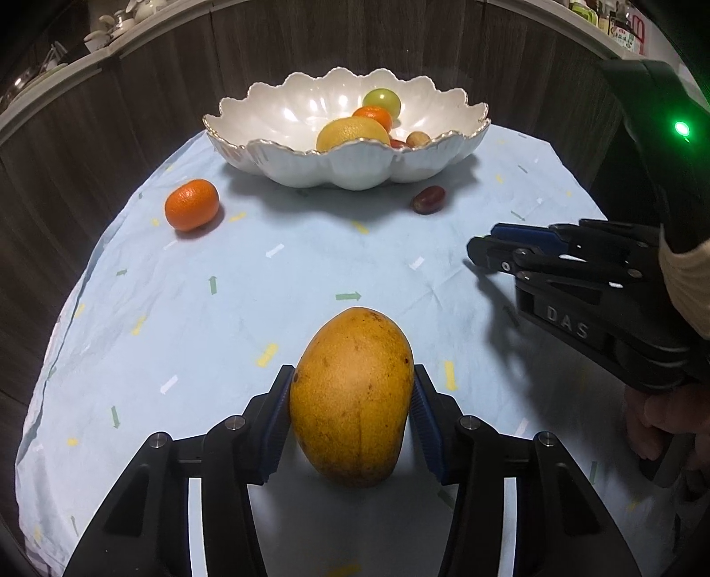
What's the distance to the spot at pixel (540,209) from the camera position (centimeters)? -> 20.9 cm
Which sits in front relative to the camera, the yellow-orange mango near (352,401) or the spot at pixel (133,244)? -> the yellow-orange mango near (352,401)
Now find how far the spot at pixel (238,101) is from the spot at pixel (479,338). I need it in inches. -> 13.5 in
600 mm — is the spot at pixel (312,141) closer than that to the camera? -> yes
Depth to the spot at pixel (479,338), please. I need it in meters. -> 0.142 m
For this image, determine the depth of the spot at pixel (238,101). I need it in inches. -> 9.3 in
